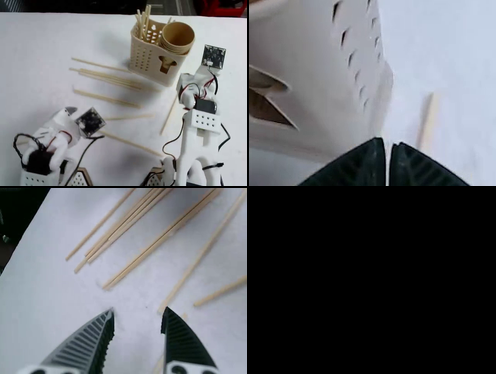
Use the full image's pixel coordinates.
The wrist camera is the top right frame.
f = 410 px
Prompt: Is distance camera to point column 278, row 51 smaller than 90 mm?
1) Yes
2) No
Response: 2

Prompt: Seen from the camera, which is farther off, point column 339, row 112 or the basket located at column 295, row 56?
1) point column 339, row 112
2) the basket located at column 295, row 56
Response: 1

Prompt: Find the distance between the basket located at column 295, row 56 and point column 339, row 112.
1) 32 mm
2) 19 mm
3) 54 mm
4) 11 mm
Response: 3

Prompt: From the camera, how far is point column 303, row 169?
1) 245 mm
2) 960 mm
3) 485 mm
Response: 1

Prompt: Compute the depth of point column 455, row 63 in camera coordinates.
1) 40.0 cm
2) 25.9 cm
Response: 2

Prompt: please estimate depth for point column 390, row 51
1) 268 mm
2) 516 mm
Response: 1

